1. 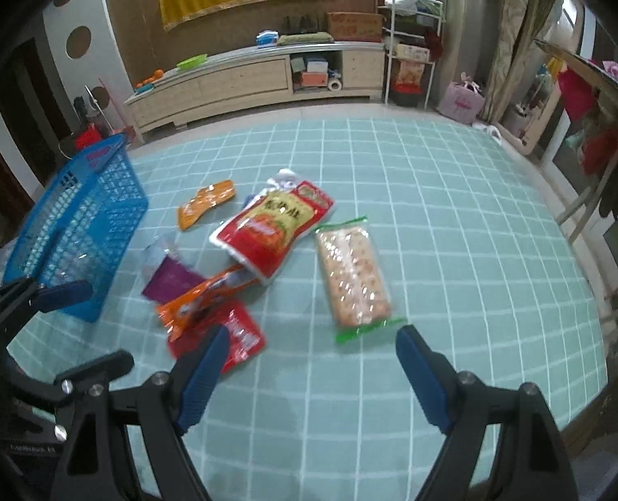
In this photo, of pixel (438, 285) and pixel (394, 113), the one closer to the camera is pixel (438, 285).
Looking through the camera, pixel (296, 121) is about 16.9 inches away.
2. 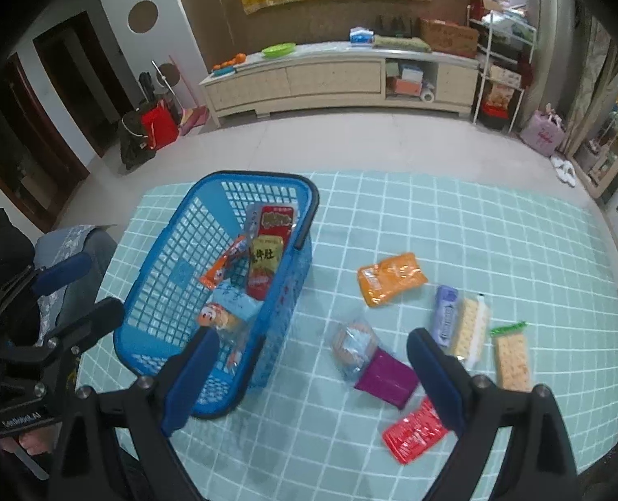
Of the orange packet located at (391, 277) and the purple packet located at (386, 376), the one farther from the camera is the orange packet.
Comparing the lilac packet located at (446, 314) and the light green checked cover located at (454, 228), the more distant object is the light green checked cover.
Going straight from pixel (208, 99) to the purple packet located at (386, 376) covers 68.2 inches.
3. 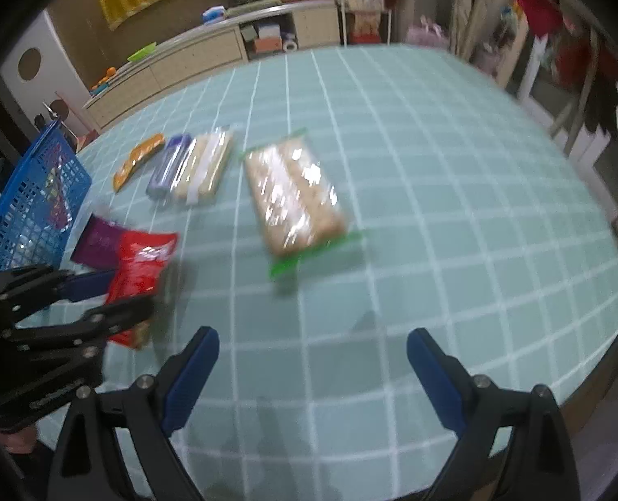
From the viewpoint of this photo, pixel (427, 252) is 6.0 inches away.
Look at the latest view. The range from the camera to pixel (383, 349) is 5.1 inches.
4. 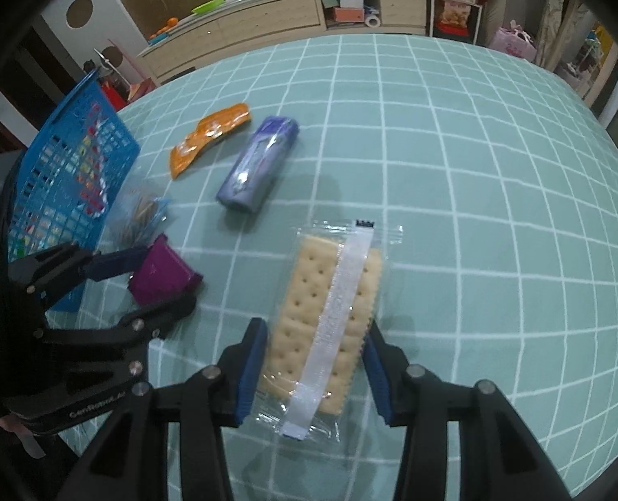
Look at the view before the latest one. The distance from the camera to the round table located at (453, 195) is 6.7 inches.
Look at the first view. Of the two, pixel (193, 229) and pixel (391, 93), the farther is pixel (391, 93).
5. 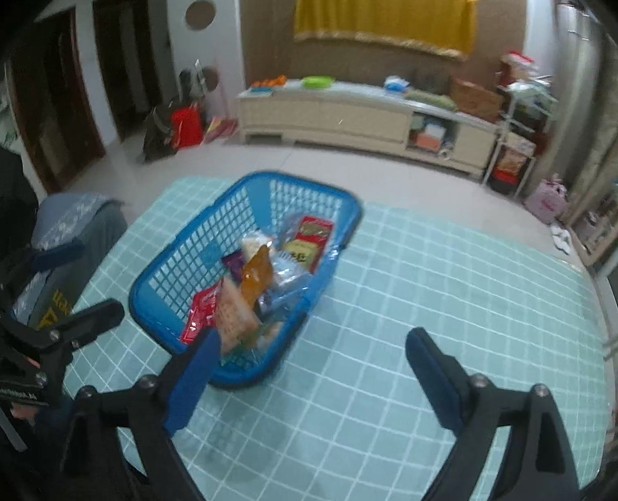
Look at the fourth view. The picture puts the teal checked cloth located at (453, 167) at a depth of 6.1 inches.
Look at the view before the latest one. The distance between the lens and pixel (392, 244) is 5.6 inches.
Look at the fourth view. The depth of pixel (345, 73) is 8.6 inches.
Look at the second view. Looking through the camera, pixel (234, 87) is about 49.2 inches away.
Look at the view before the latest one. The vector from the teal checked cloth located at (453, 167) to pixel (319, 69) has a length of 7.3 inches.
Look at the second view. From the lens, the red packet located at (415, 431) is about 8.2 inches away.
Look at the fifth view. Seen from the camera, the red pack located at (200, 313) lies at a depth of 10.8 inches.
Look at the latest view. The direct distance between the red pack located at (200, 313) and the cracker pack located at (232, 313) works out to 1.9 inches.
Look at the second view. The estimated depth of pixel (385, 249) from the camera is 13.6 inches.
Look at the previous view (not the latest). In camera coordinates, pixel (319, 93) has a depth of 8.2 inches.
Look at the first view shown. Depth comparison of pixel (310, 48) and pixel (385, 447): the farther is pixel (310, 48).
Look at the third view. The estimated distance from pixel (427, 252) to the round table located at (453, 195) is 2.4 inches.
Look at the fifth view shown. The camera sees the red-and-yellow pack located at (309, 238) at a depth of 13.2 inches.
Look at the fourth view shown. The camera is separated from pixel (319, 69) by 9.0 inches.
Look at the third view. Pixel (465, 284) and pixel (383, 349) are 2.8 inches apart.
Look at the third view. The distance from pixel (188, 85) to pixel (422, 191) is 16.9 inches.
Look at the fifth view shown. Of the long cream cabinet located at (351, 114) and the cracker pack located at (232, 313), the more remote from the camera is the long cream cabinet.
